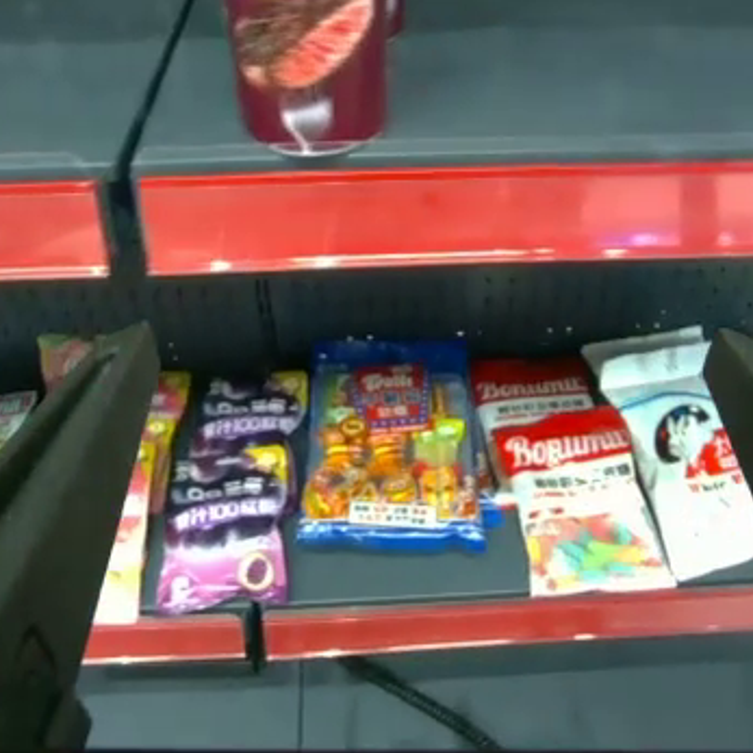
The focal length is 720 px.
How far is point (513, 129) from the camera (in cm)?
31.0
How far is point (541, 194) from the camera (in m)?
0.30
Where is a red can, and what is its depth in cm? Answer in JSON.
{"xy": [309, 24], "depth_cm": 26.1}
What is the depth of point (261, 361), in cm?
78.0
